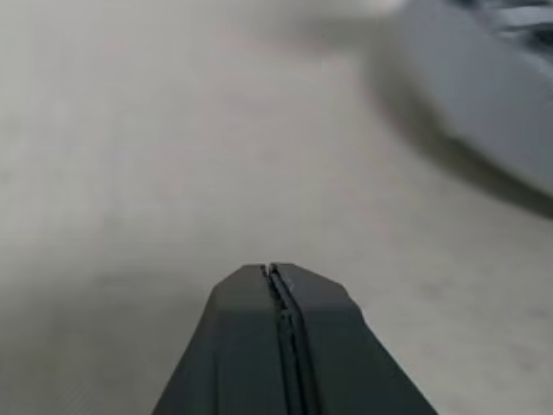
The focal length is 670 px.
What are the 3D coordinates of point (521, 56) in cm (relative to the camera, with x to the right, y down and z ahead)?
(5.2, -3.2, 15.0)

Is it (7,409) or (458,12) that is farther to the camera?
(458,12)

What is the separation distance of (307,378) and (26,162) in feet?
0.34

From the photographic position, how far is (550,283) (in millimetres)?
150

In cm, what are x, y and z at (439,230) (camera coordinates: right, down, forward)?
(3.6, 0.5, 15.6)

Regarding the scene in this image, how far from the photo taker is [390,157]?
172 mm

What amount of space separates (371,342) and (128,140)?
10.2cm

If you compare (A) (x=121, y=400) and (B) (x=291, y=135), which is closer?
(A) (x=121, y=400)

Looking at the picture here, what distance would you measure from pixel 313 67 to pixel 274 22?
0.02 m

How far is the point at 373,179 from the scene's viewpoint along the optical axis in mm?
165

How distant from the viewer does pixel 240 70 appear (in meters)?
0.19

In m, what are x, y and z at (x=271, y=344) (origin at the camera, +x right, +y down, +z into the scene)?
(-0.001, 0.015, 0.073)

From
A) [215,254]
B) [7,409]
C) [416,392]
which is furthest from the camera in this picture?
[215,254]

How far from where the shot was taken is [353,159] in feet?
0.55

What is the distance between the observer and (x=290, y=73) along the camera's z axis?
191mm

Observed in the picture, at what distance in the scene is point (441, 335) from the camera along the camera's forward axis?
13.4cm

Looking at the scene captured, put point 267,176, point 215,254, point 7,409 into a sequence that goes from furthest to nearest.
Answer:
point 267,176 > point 215,254 > point 7,409

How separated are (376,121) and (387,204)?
3.2 centimetres

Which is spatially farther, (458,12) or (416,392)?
(458,12)

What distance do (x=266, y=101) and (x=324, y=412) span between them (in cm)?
12.7

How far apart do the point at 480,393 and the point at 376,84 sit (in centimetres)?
9.8

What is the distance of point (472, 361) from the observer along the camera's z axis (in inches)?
5.14

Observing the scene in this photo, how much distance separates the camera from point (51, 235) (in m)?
0.14
